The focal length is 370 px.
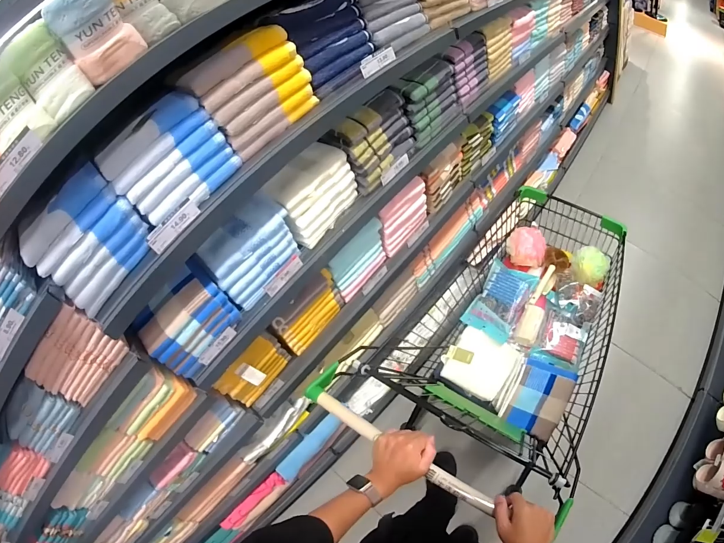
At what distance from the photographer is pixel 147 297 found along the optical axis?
59.8 cm

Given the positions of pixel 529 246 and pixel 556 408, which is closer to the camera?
pixel 556 408

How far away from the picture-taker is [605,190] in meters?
1.886

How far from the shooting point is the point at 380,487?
1.658ft

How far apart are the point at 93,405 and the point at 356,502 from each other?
57.2cm

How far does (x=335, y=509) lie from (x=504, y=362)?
73.0cm

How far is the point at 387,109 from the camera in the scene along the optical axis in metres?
0.818

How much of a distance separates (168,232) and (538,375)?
94.0 cm

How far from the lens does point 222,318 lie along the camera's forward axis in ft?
2.417

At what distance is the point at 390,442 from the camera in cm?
55.9

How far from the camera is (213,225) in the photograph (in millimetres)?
636

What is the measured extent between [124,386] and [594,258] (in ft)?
4.263

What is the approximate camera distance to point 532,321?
3.142ft

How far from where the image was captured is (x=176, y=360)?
70.1 centimetres

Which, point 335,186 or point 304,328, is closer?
point 335,186

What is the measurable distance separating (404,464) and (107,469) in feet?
2.572

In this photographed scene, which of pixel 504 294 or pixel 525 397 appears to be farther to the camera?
pixel 504 294

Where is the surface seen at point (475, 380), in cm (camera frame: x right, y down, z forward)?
(33.3, 31.9, 100.8)

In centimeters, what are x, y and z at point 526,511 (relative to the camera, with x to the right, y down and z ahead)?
(25.0, 35.9, 42.3)

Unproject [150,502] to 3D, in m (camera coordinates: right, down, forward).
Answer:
(-0.684, 0.731, 0.853)

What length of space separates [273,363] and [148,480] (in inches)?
21.21
